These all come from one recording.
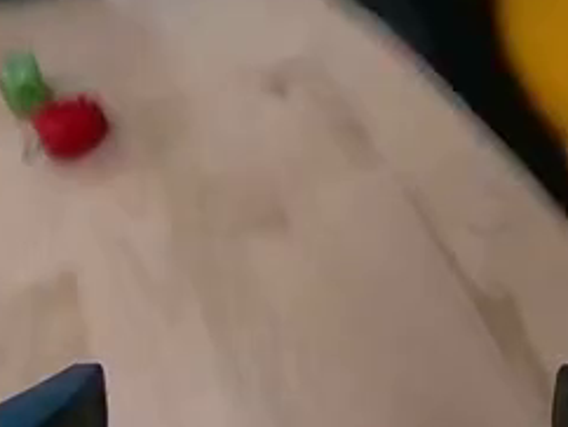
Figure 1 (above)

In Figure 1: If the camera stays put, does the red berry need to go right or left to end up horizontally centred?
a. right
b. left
a
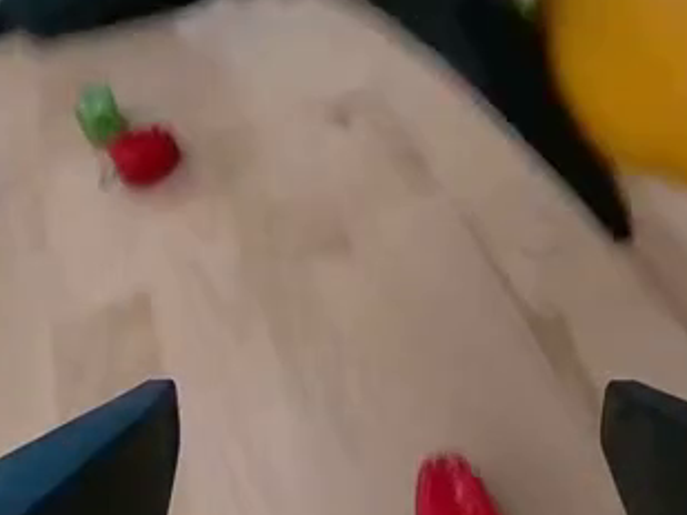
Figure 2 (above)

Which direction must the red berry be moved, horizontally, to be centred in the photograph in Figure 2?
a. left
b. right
b
